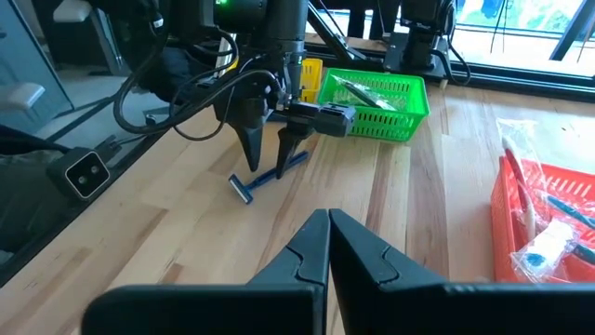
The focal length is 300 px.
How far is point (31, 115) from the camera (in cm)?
178.8
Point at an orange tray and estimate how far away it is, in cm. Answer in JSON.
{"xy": [571, 184], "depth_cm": 32.3}
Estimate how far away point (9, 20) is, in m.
1.62
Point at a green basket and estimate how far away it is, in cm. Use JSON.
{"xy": [381, 124], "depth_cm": 43.0}
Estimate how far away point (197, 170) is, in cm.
40.0
